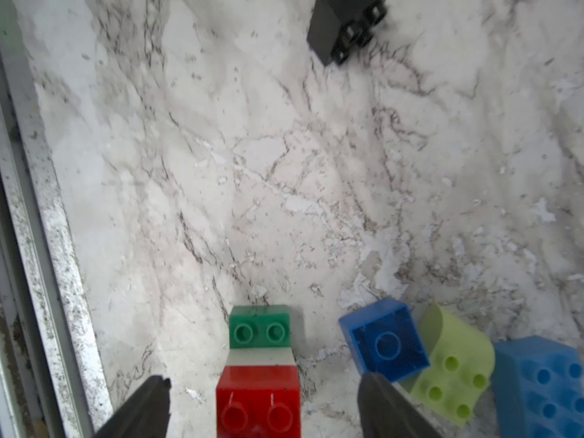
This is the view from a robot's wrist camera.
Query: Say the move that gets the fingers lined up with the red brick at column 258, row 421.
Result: Move 0.0 centimetres left and 1.1 centimetres down.
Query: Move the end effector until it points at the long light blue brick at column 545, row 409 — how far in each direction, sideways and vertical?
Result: The offset is 14.7 centimetres right and 4.6 centimetres down.
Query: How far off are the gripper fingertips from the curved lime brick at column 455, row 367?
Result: Around 10.8 centimetres to the curved lime brick at column 455, row 367.
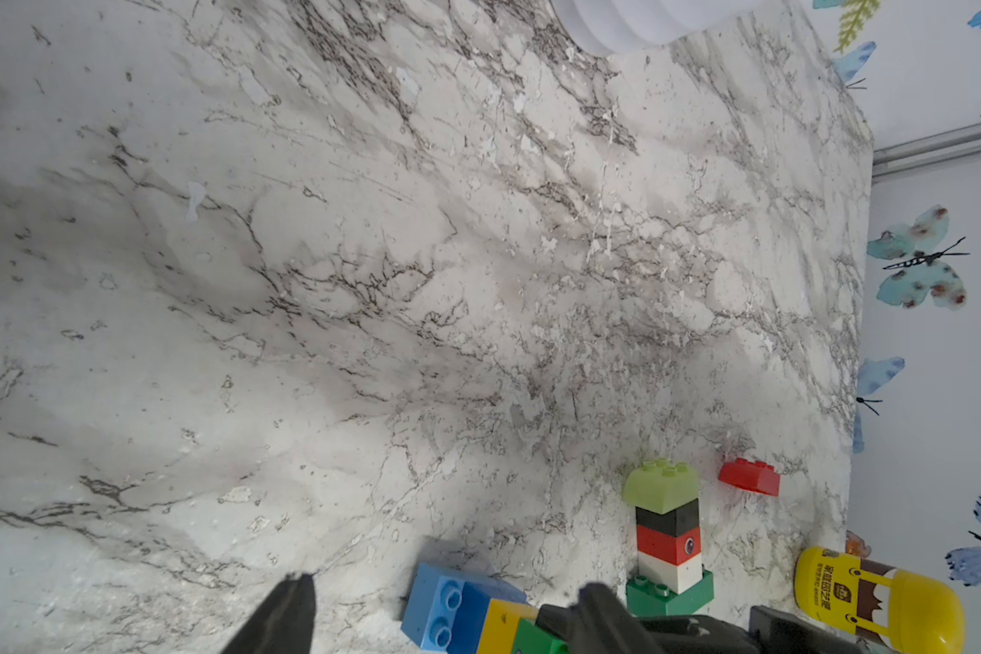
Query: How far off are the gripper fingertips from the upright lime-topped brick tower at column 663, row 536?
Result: Around 30.4 centimetres to the upright lime-topped brick tower at column 663, row 536.
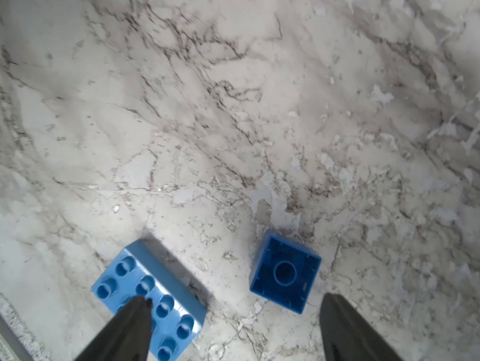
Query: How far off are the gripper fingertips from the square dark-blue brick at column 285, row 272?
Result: Around 6.3 centimetres to the square dark-blue brick at column 285, row 272.
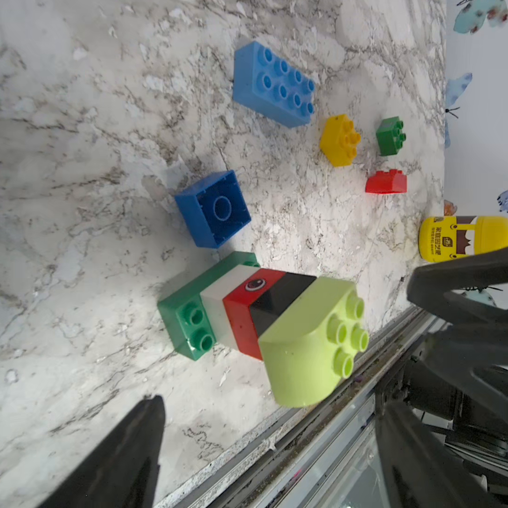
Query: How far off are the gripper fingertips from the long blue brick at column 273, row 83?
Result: Around 19.0 centimetres to the long blue brick at column 273, row 83.
